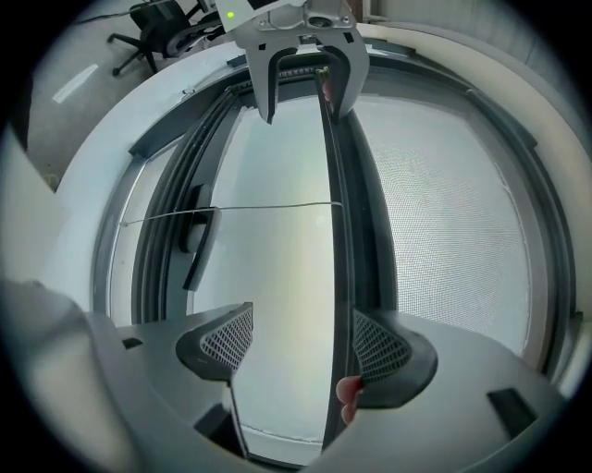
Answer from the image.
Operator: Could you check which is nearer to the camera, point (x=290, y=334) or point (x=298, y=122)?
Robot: Point (x=290, y=334).
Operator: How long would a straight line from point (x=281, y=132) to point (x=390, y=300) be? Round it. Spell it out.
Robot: Thirty-four centimetres.
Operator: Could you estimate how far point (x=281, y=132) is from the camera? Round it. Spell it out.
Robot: Twenty-six centimetres.
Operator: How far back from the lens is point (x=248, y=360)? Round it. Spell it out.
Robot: Fifteen centimetres.
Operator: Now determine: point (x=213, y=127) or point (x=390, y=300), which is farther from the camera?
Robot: Point (x=213, y=127).
